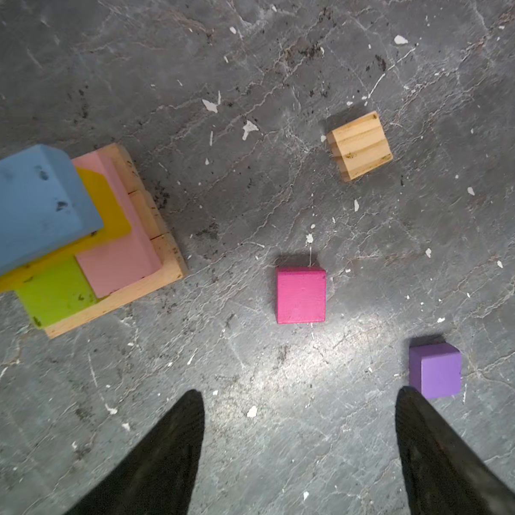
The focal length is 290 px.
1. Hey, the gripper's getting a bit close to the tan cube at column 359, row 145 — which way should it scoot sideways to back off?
left
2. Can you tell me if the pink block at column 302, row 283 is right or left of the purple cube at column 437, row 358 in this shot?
left
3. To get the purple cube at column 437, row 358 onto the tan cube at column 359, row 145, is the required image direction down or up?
up
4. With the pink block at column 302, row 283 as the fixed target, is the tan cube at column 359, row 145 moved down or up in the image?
down
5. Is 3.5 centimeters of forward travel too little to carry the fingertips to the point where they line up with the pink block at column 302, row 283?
yes
